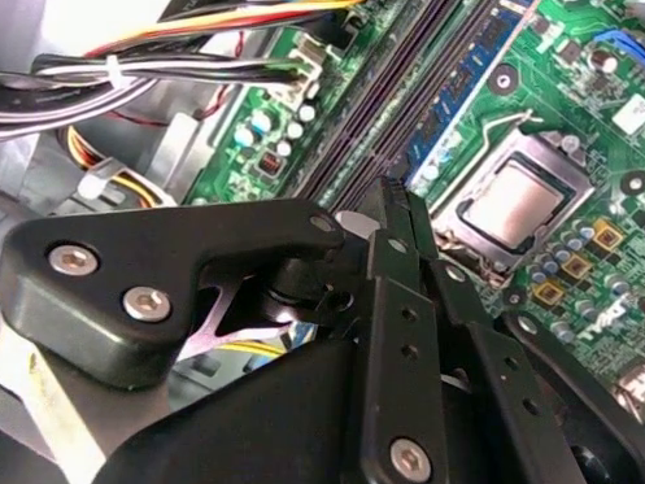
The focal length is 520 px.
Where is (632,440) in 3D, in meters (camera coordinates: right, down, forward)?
(0.058, 0.037, 0.092)

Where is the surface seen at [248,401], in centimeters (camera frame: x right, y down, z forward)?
(-1.0, 2.2, 7.2)

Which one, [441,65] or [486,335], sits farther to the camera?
[441,65]

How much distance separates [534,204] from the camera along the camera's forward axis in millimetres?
214

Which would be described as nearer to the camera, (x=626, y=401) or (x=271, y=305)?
(x=271, y=305)

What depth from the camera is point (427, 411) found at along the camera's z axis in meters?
0.07

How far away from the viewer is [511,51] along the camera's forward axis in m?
0.19

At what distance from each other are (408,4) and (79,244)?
144 millimetres

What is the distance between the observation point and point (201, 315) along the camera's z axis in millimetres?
100

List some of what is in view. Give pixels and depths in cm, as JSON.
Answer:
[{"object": "dark blue-green ram", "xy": [474, 82], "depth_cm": 17.7}]

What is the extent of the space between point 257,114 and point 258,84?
0.126 feet

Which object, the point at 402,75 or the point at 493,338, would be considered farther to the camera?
the point at 402,75

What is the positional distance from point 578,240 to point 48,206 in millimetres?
218

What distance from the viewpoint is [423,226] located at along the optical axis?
0.491 ft

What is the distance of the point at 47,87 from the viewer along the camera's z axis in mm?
156

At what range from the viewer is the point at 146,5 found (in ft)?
0.69

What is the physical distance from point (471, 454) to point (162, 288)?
5.5 cm

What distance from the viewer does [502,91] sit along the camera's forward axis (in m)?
0.20
